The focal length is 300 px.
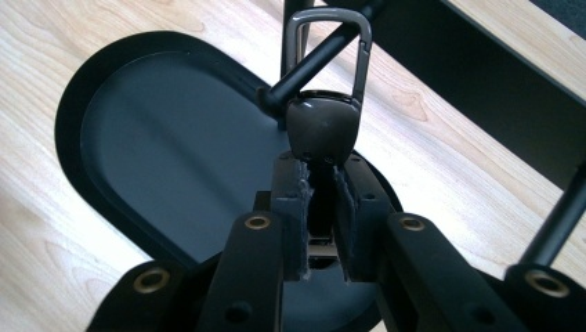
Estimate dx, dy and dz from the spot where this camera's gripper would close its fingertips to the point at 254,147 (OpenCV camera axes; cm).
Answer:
(-4.1, -2.2, 14.6)

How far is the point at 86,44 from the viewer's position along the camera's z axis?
267 mm

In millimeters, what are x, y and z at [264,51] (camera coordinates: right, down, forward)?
(-26, -105, 277)

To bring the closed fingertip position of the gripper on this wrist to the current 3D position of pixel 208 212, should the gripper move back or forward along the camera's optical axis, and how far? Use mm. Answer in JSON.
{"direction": "forward", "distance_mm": 135}

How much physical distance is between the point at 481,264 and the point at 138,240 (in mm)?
287

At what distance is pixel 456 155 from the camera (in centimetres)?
27.2

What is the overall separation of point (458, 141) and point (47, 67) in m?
0.37

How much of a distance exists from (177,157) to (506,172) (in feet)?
0.96

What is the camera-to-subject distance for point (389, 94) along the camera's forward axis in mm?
278

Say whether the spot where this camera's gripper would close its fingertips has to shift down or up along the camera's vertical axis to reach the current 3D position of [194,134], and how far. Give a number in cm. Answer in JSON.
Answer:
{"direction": "up", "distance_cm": 3.3}

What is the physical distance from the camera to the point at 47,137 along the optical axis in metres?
0.25

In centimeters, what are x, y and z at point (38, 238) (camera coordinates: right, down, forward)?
(-20.3, 5.8, 23.7)

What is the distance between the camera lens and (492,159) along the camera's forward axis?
27.3cm

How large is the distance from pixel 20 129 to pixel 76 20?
109mm

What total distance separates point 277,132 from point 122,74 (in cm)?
14.5

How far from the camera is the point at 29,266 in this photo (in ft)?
0.77

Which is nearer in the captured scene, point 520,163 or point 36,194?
point 36,194

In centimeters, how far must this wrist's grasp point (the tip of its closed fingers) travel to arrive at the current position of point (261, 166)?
14.8

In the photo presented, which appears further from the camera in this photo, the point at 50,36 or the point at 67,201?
the point at 50,36

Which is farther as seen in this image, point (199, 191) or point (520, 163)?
point (520, 163)

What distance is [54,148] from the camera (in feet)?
0.82

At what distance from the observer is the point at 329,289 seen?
0.24 meters

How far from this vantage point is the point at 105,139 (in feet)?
0.83

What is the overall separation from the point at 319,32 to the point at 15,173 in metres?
0.29

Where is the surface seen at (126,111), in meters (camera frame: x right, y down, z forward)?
(-0.142, -0.047, 0.256)
